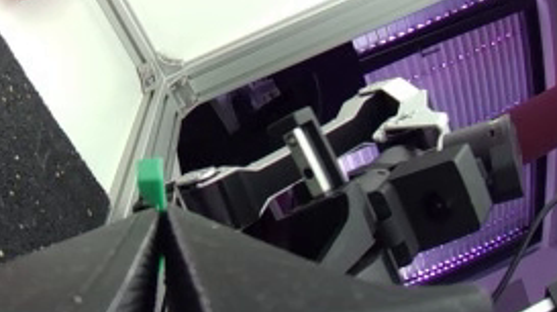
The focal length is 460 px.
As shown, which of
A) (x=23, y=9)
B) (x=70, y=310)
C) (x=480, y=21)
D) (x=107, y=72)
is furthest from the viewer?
(x=480, y=21)

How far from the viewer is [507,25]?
2.693m

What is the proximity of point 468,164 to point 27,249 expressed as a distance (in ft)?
1.160

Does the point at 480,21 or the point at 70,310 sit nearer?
the point at 70,310

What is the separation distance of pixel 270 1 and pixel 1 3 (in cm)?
49.7

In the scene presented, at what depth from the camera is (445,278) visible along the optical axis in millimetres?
3854

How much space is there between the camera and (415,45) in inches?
104.71

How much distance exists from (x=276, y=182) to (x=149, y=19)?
1.628 ft

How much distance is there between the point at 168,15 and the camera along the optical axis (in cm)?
81.1

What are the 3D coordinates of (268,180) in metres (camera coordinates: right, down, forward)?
(-0.010, 0.025, 0.472)

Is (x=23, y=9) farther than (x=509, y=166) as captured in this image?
Yes

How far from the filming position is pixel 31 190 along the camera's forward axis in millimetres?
395

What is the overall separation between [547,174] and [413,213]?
3528 millimetres

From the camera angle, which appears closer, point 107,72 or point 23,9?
point 23,9

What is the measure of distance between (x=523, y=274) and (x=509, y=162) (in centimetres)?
392.8

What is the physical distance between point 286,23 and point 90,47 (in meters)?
0.354

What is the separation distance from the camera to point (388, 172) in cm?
28.1

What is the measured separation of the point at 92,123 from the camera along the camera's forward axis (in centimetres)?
58.4

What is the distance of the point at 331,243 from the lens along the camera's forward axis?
8.48 inches

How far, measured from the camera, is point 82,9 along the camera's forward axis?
66.6cm

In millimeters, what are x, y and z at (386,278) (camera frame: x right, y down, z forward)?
(58, 64, 233)

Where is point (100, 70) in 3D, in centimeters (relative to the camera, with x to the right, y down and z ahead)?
(-27.0, -13.0, 66.3)

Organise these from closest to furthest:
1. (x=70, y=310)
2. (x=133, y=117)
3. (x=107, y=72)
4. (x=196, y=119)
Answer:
(x=70, y=310)
(x=107, y=72)
(x=133, y=117)
(x=196, y=119)
